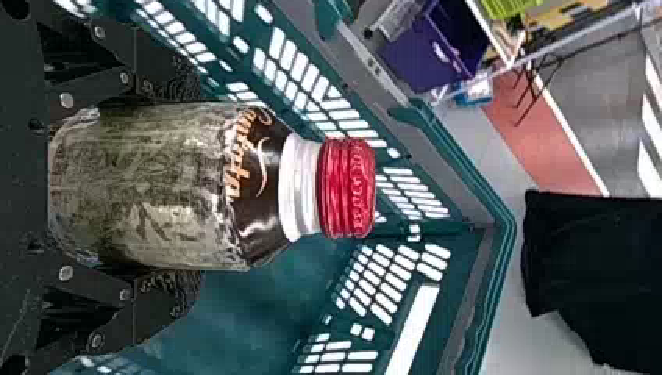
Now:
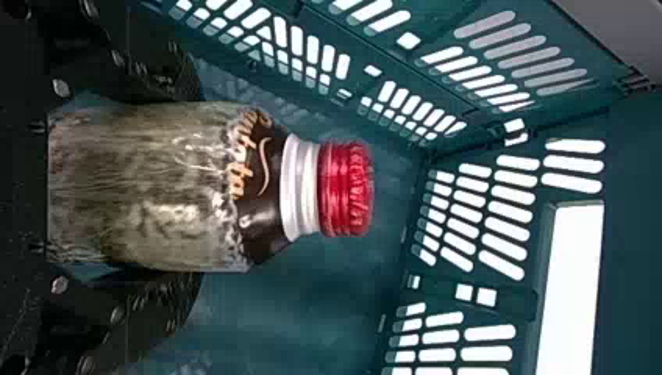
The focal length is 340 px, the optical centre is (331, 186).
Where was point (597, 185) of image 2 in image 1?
[440, 276]
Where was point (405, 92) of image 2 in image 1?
hidden
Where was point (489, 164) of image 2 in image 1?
[393, 249]
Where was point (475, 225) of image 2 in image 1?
[374, 287]
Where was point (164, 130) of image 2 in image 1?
moved
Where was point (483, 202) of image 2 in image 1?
[383, 272]
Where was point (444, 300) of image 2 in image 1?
[342, 333]
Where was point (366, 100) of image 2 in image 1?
hidden
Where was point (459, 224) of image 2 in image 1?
[366, 284]
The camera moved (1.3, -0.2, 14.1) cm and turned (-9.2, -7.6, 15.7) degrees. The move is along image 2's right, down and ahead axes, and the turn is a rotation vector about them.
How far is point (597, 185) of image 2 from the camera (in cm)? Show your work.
In image 1: (440, 276)
Lens distortion: small
With the camera's turn undone = (440, 276) rotated by (9.2, 7.6, -15.7) degrees = (503, 184)
Disparity in x = 503 - 597 = -94 px
Pixels from centre = 503 - 331 = 172 px
Depth = (focal length × move right - pixels from centre × move ahead) / disparity = (340 × 1.3 - 172 × 14.1) / (-94) = (442 - 2425.2) / (-94) = -1983.2 / (-94) = 21.1 cm
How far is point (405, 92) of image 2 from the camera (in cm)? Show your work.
In image 1: hidden, so can't triangulate
Depth by eye ≈ 28.0 cm
